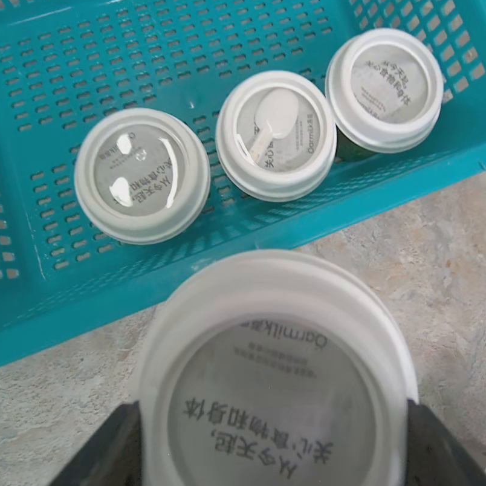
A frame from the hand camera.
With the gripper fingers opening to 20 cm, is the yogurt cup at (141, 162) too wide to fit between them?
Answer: no
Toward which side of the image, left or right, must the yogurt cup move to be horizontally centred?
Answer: right
